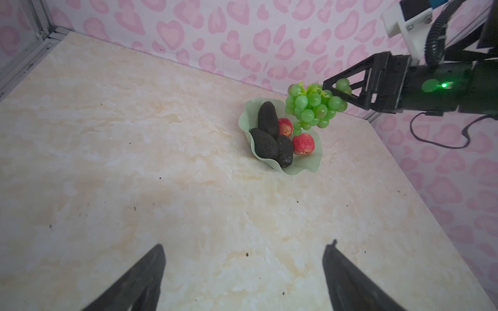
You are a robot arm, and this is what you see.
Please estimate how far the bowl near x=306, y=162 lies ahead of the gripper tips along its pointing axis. About 310mm
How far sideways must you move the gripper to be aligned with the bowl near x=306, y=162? 161mm to the right
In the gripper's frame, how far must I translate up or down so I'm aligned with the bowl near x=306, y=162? 118mm down
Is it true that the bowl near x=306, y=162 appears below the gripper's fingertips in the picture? No
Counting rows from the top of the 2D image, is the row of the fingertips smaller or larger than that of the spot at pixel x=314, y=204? Larger
